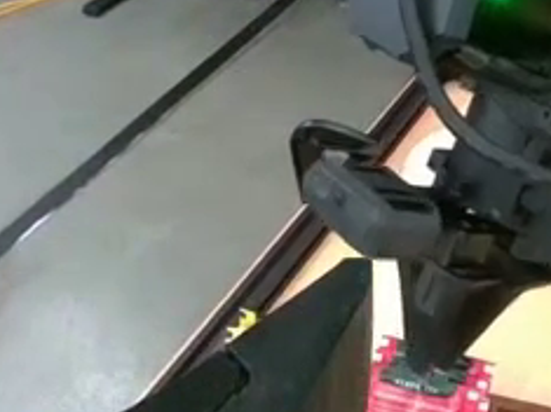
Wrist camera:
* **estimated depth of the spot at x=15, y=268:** 1.89 m
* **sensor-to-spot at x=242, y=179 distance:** 1.99 m
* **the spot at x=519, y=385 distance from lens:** 0.47 m
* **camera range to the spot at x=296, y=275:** 0.57 m
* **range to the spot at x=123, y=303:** 1.74 m
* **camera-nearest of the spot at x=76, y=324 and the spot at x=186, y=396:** The spot at x=186, y=396
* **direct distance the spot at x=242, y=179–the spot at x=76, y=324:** 0.53 m
